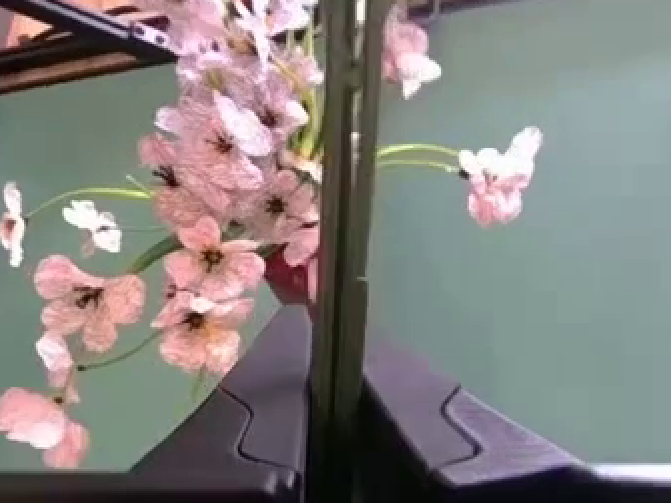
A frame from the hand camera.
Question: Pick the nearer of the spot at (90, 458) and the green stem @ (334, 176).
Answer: The green stem @ (334, 176).

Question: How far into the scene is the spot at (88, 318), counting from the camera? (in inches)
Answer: It's about 8.0 in away.

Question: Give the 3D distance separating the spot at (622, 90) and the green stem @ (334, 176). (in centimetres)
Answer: Roughly 52.2 cm.

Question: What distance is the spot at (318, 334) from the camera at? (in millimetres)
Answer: It's 80 mm away.

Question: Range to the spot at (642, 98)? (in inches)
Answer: Approximately 20.7 in.

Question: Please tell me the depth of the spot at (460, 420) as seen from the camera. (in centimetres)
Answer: Maybe 6.9 cm.

